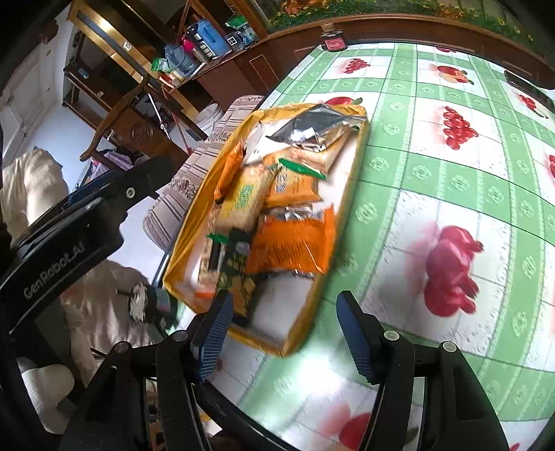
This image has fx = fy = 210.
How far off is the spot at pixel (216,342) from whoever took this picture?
Approximately 8.2 centimetres
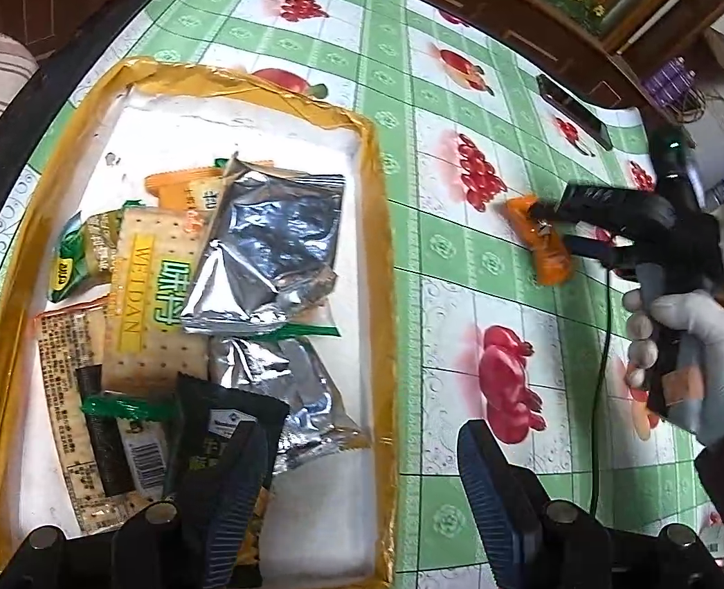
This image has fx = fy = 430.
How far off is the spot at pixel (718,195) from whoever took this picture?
Approximately 45.5 centimetres
